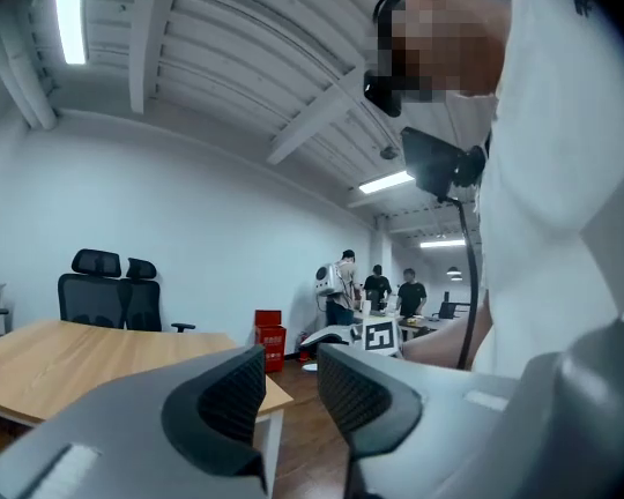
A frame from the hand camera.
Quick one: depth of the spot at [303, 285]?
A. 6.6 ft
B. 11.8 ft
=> A.
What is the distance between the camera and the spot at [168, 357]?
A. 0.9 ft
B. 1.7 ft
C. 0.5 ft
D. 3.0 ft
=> B.
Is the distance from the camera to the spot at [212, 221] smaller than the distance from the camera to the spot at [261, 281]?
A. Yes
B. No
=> A.
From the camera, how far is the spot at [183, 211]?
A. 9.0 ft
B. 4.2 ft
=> B.
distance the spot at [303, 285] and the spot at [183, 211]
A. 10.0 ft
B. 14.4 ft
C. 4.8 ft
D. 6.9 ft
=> C.
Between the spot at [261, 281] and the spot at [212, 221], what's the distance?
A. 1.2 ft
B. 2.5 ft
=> B.
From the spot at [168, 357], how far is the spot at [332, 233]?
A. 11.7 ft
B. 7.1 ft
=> B.
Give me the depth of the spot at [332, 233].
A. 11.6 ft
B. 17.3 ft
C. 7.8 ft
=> C.
